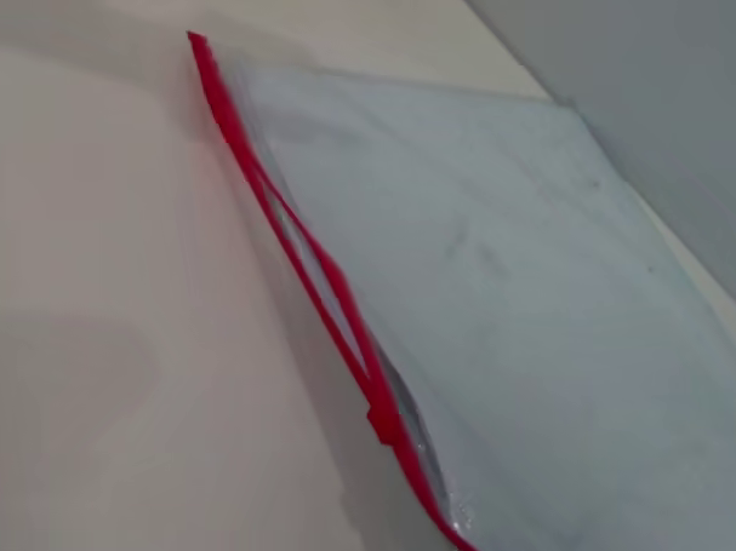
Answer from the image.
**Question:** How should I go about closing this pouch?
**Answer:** Hold the edge steady and pull the red slider along the track toward the end that is still open.

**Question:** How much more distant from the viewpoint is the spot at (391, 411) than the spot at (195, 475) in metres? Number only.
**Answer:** 0.035

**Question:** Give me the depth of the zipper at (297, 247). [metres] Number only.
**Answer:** 0.273

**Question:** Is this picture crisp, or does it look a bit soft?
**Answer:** It looks a bit soft and blurry, with fairly dim lighting.

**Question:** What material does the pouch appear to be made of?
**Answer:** It looks like it is made of translucent, flexible plastic.

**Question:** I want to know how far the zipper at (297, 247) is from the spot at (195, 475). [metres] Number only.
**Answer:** 0.097

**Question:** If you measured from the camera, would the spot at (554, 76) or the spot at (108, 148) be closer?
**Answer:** spot at (108, 148)

